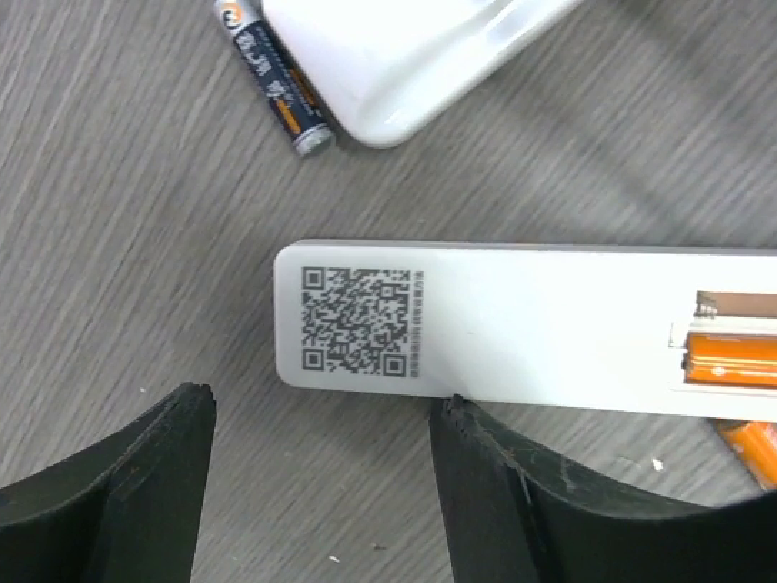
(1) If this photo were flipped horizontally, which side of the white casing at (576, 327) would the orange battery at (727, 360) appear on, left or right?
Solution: left
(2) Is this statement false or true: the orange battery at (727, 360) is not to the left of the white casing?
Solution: true
